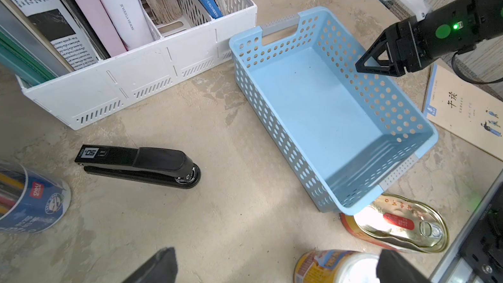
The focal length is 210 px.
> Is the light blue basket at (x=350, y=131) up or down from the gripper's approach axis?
It's down in the gripper's frame.
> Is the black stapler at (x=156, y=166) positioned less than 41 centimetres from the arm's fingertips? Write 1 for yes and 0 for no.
1
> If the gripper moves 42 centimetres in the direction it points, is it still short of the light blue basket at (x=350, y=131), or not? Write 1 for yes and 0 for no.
0
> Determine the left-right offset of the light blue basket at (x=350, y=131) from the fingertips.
I'd say 0.131 metres to the right.
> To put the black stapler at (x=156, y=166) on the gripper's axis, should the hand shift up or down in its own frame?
Move down.
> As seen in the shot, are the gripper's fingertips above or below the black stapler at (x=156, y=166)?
The gripper's fingertips appear below the black stapler at (x=156, y=166) in the shot.
